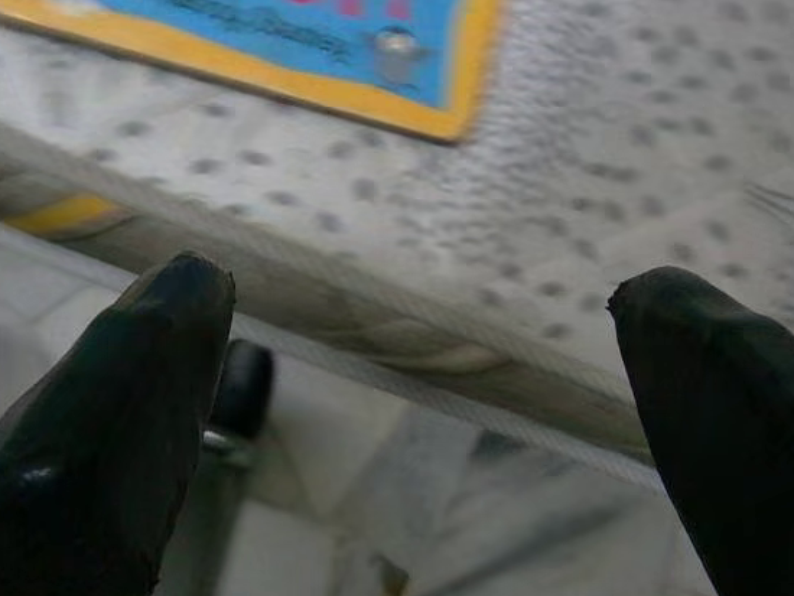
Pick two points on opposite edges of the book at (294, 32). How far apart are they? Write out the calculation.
Real span ≈ 16.1 cm
Endpoints: (39, 32), (497, 32)
Span in the image = 497 - 39 = 458 px
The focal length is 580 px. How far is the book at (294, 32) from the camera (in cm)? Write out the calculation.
Distance from the camera = focal length * real span / span in the image = 580 * 16.1 / 458 = 20.4 cm
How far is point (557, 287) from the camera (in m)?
0.224
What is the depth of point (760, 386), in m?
0.066
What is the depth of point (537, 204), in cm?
22.2
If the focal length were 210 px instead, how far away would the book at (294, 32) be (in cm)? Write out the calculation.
Distance from the camera = focal length * real span / span in the image = 210 * 16.1 / 458 = 7.4 cm
